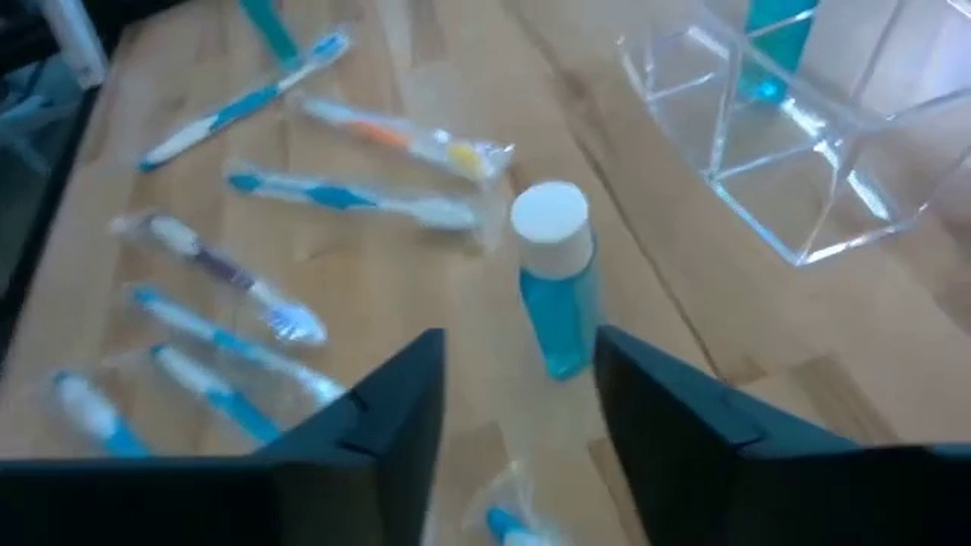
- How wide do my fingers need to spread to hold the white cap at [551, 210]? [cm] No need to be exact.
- 2 centimeters
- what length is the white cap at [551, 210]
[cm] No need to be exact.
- 3 centimeters
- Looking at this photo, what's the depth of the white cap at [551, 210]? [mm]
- 139 millimeters
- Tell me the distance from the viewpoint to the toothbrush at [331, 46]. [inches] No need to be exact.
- 15 inches
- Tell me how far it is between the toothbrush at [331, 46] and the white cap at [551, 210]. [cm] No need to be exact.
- 32 centimeters
